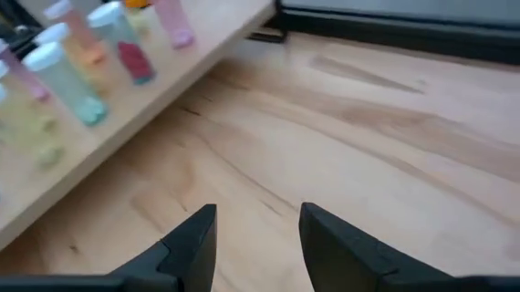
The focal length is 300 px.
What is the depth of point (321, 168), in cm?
20.2
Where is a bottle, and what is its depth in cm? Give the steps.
Pixel: (46, 60)
Edges: (56, 96), (78, 74)
Size in the image = √((78 − 56)² + (96 − 74)²) = 31 px
Actual size ≈ 2.3 cm
Depth = focal length × actual size ÷ size in the image = 300 × 2.3 ÷ 31 = 22.3 cm
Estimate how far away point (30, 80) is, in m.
0.30
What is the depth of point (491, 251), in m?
0.14
